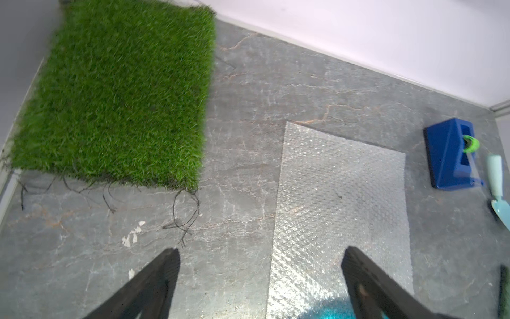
Distance from the jaw tips to the bubble wrap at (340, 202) along the approach axis?
Answer: 0.224 meters forward.
Lateral shift needed to align the end effector with the bubble wrap?
Answer: 0.173 meters to the right, more or less.
